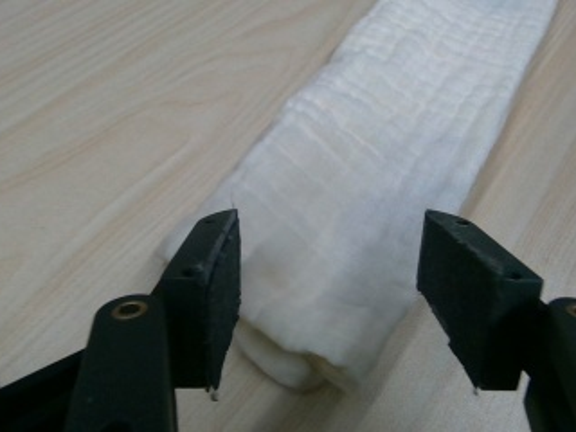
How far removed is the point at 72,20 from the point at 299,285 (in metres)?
0.174

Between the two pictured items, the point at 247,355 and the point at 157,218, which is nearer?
the point at 247,355

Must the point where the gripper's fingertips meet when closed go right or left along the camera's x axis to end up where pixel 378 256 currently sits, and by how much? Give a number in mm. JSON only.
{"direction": "right", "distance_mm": 20}

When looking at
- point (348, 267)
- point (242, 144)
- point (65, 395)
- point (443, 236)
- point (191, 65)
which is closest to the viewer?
point (65, 395)

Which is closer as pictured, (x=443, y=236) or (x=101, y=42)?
(x=443, y=236)

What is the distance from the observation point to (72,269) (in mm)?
133

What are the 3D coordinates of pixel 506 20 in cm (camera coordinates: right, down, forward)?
(11.5, -10.3, 20.1)

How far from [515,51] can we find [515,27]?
19 mm

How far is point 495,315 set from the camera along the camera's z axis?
6.9cm

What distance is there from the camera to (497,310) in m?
0.068

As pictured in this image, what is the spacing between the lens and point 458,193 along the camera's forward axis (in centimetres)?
15.0

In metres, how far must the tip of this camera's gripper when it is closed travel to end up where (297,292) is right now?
0.027

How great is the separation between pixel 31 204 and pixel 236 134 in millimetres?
80

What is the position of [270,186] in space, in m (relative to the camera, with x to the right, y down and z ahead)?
(-0.006, -0.011, 0.150)

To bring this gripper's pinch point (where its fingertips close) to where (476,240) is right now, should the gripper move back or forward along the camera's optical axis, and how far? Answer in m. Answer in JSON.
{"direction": "back", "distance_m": 0.032}

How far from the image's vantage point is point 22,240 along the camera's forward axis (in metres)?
0.138

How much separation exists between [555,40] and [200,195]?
19.3cm

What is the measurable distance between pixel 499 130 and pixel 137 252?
15.4cm

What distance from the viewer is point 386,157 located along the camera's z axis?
0.157 metres

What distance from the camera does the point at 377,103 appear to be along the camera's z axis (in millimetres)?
171

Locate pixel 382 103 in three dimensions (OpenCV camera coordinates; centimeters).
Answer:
(4.2, -5.0, 17.1)

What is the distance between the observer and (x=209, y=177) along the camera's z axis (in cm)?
15.2

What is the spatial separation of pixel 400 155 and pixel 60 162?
0.135 meters

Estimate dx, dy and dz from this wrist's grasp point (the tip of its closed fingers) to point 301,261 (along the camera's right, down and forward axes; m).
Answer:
(-0.008, 0.008, 0.023)

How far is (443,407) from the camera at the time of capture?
115 mm

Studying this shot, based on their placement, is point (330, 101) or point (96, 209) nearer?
point (96, 209)

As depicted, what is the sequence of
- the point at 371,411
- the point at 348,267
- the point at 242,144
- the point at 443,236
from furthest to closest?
the point at 242,144 > the point at 348,267 > the point at 371,411 > the point at 443,236
